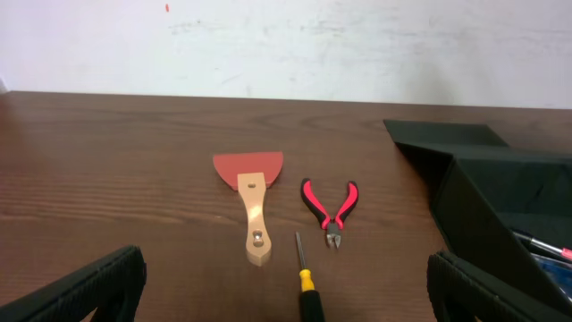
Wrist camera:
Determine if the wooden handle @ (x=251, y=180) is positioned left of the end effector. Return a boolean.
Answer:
true
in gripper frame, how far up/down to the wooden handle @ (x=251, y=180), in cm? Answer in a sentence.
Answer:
For the arm to point straight at the wooden handle @ (x=251, y=180), its up/down shift in the tool frame is 11.0 centimetres down.
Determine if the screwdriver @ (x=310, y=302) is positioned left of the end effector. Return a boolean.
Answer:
false
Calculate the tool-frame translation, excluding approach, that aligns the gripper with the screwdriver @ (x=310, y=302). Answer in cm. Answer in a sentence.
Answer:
Aligning the claw with the screwdriver @ (x=310, y=302) in the gripper frame takes 1.9 centimetres right and 13.9 centimetres down.
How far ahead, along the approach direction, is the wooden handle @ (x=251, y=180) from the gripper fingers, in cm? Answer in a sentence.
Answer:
Depth-wise, along the approach, the wooden handle @ (x=251, y=180) lies in front of the fingers by 24.7 centimetres.
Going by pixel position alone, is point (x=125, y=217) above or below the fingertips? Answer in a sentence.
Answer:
In the photo, point (x=125, y=217) is above the fingertips.
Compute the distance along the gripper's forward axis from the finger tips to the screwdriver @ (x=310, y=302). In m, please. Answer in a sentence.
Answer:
The remaining forward travel before the fingers are even with the screwdriver @ (x=310, y=302) is 0.093 metres.
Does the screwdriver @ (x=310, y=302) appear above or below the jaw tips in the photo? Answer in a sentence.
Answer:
The screwdriver @ (x=310, y=302) appears below the jaw tips in the photo.
